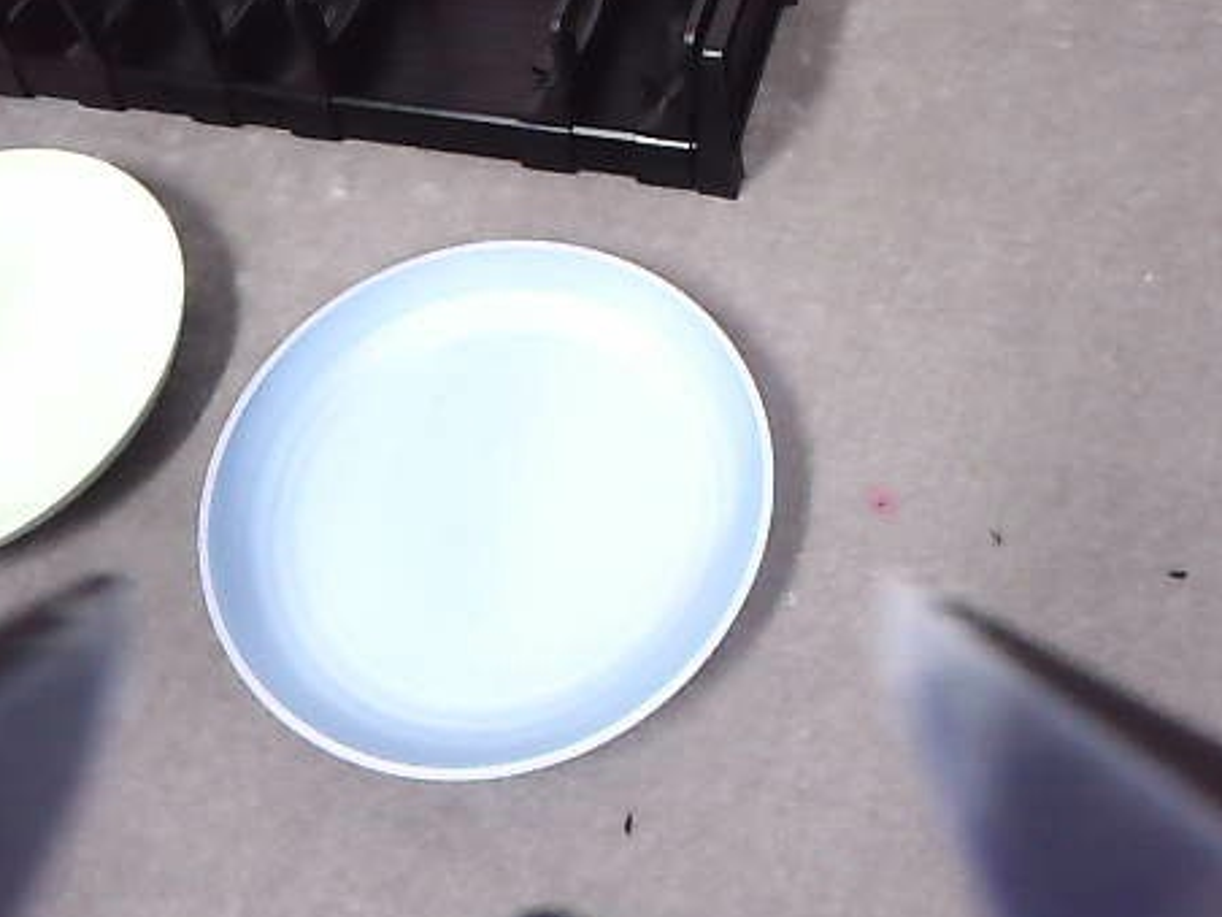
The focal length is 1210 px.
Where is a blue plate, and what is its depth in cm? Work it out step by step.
Position in the image: (487, 504)
Opposite edges: (201, 511), (771, 511)
Size in the image = 771 - 201 = 570 px
Actual size ≈ 20.3 cm
Distance = focal length × actual size / size in the image = 1210 × 20.3 / 570 = 43.1 cm
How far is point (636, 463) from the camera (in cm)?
43.9
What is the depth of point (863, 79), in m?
0.506
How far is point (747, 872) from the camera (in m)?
0.364
